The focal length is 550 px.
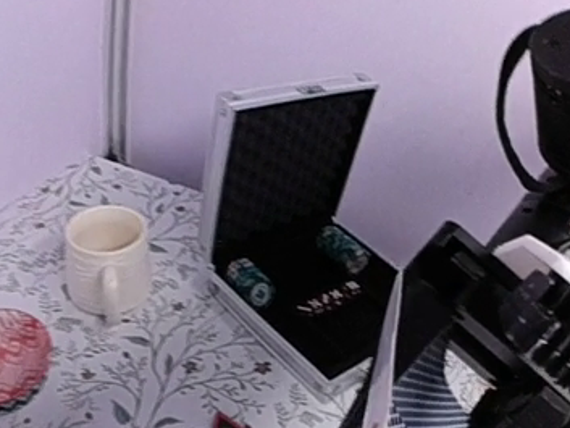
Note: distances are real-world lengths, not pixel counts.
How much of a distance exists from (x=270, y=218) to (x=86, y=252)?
0.734 ft

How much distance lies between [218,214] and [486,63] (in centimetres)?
37.0

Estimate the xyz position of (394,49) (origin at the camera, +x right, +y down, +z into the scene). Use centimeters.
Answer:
(13.6, -21.1, 67.2)

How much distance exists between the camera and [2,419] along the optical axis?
44.8 centimetres

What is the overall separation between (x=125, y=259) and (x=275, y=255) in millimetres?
199

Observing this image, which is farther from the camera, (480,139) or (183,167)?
(183,167)

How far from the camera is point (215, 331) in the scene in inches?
23.14

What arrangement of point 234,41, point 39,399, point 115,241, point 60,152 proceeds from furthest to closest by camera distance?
point 60,152, point 234,41, point 115,241, point 39,399

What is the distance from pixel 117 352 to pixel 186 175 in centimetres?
41.4

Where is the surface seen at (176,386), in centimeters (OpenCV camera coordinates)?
(-10.9, 16.8, 51.7)

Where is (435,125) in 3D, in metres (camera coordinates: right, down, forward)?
(0.194, -0.118, 0.695)

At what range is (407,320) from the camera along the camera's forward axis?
0.683 ft

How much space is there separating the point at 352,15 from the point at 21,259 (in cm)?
51.6

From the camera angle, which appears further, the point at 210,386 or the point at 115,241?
the point at 115,241

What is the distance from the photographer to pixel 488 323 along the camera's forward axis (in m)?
0.21

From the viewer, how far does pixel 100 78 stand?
0.84m

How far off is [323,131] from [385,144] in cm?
14.9

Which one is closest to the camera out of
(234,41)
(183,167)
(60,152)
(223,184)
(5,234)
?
(223,184)

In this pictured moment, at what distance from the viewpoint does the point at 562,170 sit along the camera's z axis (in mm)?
223

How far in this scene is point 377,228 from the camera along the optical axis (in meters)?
0.80

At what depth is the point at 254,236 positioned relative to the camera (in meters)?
0.66

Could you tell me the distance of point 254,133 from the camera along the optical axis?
549mm

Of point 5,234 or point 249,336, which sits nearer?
point 249,336
